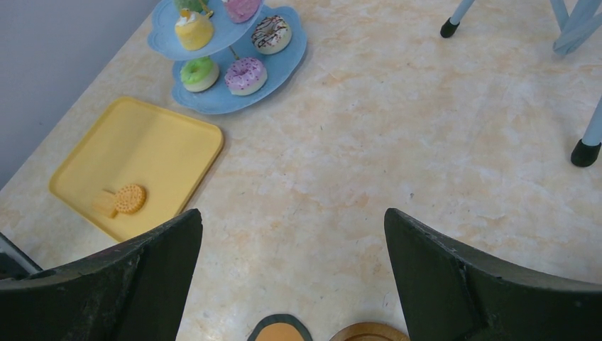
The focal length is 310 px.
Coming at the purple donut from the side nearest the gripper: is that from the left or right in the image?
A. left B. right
B.
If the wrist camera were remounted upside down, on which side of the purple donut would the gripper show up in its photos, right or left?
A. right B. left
B.
